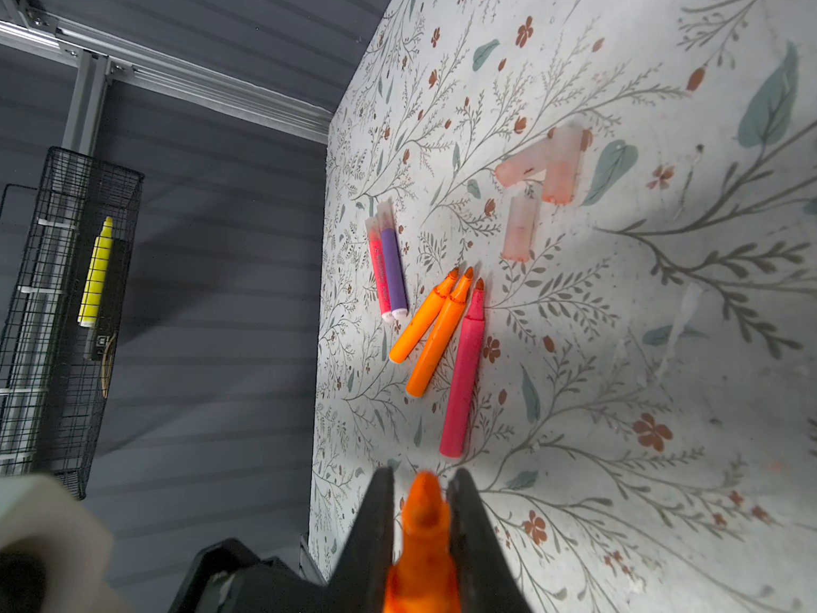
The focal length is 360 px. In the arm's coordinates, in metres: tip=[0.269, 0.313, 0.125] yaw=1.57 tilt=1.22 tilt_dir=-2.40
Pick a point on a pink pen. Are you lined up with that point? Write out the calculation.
Pink pen: pixel (463, 371)
Spot straight below the gripper: (658, 456)
Gap right in the image ≈ -0.115 m
Gap up in the image ≈ 0.039 m
Image right, in the arm's axes = (cos(yaw), sin(yaw)) = (cos(1.57), sin(1.57)) = (0.001, 1.000)
Image up, in the arm's axes = (-sin(yaw), cos(yaw)) = (-1.000, 0.001)
Move = gap right × image right + gap up × image up = -0.115 × (0.001, 1.000) + 0.039 × (-1.000, 0.001) = (-0.039, -0.115) m
New position = tip + move = (0.269, 0.313) + (-0.039, -0.115) = (0.230, 0.198) m
Length of the move = √((-0.039)² + (-0.115)²) = 0.121 m
Lined up (within 0.02 m)? 0.121 ≥ 0.02, so no
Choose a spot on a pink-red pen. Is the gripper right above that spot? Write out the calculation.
Pink-red pen: pixel (379, 272)
Spot straight below the gripper: (658, 456)
Gap right in the image ≈ -0.255 m
Gap up in the image ≈ 0.147 m
Image right, in the arm's axes = (cos(yaw), sin(yaw)) = (cos(1.57), sin(1.57)) = (0.001, 1.000)
Image up, in the arm's axes = (-sin(yaw), cos(yaw)) = (-1.000, 0.001)
Move = gap right × image right + gap up × image up = -0.255 × (0.001, 1.000) + 0.147 × (-1.000, 0.001) = (-0.147, -0.255) m
New position = tip + move = (0.269, 0.313) + (-0.147, -0.255) = (0.122, 0.058) m
Length of the move = √((-0.147)² + (-0.255)²) = 0.294 m
Lined up (within 0.02 m)? 0.294 ≥ 0.02, so no
